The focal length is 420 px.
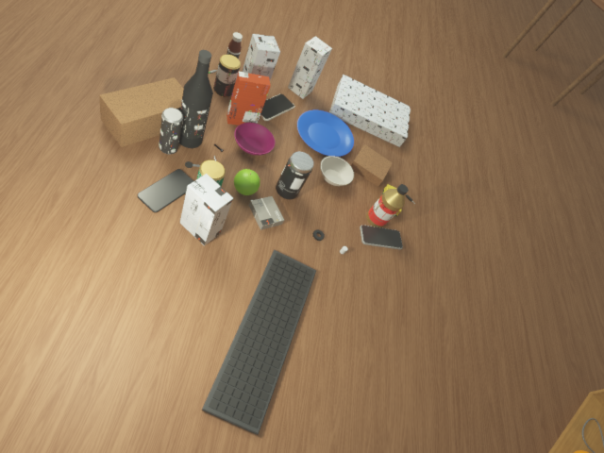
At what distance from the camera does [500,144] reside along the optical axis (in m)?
1.827

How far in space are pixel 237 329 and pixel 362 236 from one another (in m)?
0.488

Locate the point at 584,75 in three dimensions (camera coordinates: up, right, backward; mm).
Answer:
(748, 1396, -2054)

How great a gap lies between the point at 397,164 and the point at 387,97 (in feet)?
0.973

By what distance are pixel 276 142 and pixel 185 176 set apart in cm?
34.1

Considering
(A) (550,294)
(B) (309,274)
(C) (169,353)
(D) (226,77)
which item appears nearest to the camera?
(C) (169,353)

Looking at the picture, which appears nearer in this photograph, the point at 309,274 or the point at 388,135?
the point at 309,274

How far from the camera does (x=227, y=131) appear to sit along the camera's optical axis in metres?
1.310

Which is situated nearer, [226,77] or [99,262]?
[99,262]

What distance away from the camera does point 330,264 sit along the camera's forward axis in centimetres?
118.0

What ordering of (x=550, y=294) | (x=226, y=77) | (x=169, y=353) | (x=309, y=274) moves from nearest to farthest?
(x=169, y=353) < (x=309, y=274) < (x=226, y=77) < (x=550, y=294)

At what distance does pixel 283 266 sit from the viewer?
1.104m

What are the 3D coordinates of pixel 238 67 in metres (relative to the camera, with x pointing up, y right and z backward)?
(0.498, -0.200, -1.303)

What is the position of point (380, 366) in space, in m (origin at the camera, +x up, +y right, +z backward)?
(-0.360, 0.203, -1.068)

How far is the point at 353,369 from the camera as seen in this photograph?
1.038m

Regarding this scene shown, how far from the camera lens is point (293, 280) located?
109.3cm

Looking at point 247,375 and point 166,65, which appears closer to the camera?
point 247,375

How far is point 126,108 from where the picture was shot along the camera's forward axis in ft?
3.626

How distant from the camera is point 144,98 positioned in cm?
114.3

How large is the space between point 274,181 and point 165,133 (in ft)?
1.113

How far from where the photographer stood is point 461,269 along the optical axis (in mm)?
1349

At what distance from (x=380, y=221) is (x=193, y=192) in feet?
1.953

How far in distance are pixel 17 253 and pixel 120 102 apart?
18.05 inches
